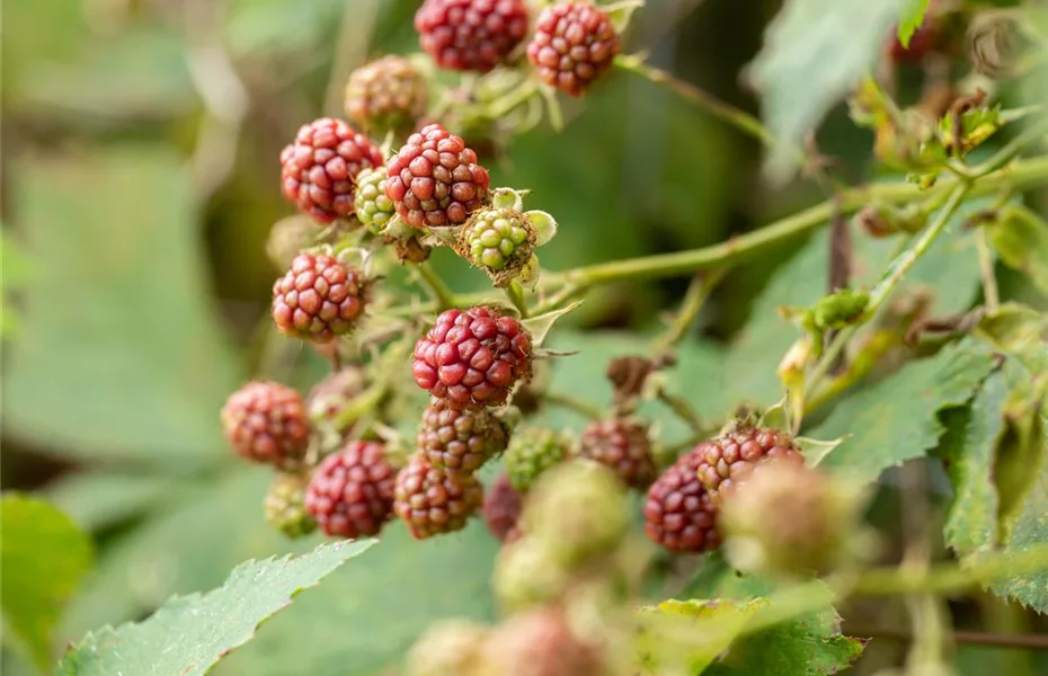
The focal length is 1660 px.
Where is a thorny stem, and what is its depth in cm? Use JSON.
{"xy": [891, 279], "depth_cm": 22.0}
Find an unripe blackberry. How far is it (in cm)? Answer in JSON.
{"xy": [791, 521], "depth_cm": 15.9}
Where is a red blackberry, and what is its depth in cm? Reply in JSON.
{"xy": [472, 357], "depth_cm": 20.8}
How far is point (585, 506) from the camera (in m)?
0.16
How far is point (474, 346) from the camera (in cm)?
20.8
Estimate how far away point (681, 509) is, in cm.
22.3
